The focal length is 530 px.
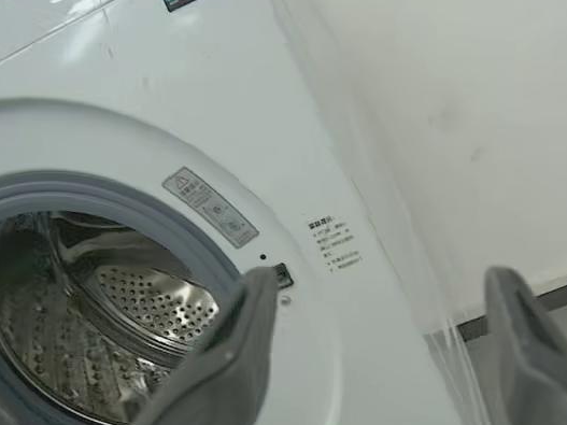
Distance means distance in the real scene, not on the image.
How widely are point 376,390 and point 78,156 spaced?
32.5 centimetres

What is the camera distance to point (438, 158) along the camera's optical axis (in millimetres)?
987

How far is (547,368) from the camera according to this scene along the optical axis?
7.7 centimetres

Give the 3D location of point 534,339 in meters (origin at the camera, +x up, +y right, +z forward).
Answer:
(-0.022, 0.042, 0.084)

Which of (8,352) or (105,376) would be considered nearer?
(8,352)

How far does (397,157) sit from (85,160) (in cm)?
63.8

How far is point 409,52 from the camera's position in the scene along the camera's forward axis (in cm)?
94.4

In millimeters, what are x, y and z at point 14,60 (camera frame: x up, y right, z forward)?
(114, -201, 447)

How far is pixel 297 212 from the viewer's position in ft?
1.42

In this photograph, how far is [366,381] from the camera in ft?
1.54

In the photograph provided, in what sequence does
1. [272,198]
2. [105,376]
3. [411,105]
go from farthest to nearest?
[411,105], [105,376], [272,198]

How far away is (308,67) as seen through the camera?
0.42 m

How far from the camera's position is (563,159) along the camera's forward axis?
37.11 inches

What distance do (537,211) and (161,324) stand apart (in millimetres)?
727

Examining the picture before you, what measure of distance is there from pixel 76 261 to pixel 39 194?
0.48 meters

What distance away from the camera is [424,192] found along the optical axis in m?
1.01

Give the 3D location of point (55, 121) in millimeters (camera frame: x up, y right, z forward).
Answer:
(72, -180, 465)

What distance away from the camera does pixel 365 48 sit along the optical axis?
37.62 inches

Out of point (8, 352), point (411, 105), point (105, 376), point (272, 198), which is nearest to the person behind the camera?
point (272, 198)

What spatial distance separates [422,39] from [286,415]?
2.289 feet

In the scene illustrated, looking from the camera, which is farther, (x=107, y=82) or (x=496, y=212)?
(x=496, y=212)

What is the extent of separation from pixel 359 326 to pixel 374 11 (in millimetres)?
663

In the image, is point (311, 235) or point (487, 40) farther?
point (487, 40)
